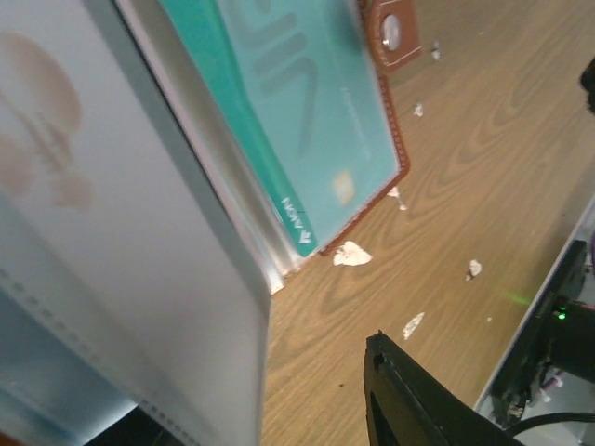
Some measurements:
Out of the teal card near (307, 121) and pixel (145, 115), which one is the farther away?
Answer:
the teal card near (307, 121)
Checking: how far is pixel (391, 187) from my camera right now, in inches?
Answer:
roughly 5.9 inches
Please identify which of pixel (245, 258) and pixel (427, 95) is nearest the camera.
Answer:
pixel (245, 258)
